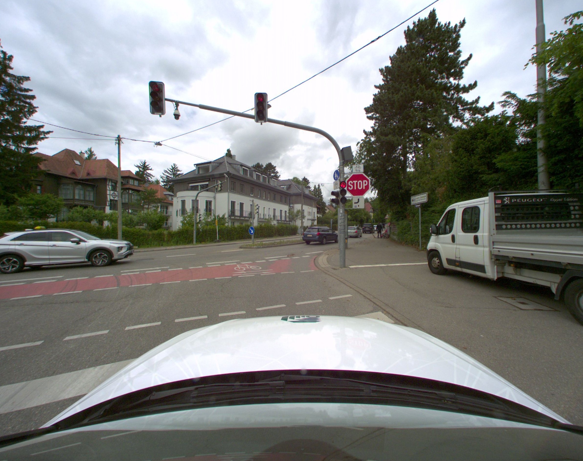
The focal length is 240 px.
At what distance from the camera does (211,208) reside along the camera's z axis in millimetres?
36522

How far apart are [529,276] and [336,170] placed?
21.1ft

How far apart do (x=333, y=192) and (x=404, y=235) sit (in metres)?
10.2

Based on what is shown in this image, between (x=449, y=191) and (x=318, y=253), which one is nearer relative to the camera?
(x=449, y=191)

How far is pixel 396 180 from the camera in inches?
770

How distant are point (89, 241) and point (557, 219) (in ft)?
49.5

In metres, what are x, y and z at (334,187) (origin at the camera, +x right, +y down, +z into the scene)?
(1.69, -1.65, 9.18)

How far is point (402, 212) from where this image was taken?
59.8 ft

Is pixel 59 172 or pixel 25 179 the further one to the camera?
pixel 59 172

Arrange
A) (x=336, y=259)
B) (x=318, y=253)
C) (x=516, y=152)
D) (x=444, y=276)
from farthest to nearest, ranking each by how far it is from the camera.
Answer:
(x=318, y=253)
(x=336, y=259)
(x=516, y=152)
(x=444, y=276)

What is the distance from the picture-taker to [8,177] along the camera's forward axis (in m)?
27.8

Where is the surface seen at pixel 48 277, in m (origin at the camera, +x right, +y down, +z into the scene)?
(-8.04, 1.52, 8.07)

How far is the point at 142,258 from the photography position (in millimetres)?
13251

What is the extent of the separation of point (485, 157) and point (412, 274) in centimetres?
538

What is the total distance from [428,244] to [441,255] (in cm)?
77

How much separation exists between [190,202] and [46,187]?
24.7 m

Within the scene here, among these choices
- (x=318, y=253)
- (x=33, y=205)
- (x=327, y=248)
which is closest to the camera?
(x=318, y=253)

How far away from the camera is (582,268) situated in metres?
3.31

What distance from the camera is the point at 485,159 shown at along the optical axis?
8395mm

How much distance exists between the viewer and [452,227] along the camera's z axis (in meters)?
6.21

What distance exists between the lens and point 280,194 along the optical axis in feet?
167

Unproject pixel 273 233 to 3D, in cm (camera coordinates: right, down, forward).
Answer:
(-269, 39, 3491)

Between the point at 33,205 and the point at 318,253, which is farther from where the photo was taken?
the point at 33,205
